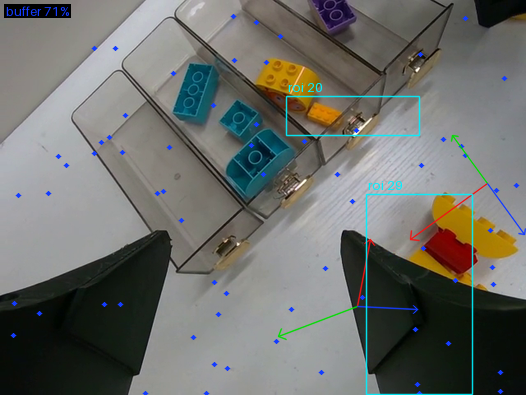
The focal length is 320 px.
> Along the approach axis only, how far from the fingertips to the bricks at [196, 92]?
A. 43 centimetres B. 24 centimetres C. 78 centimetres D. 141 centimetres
B
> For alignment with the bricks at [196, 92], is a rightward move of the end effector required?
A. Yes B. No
B
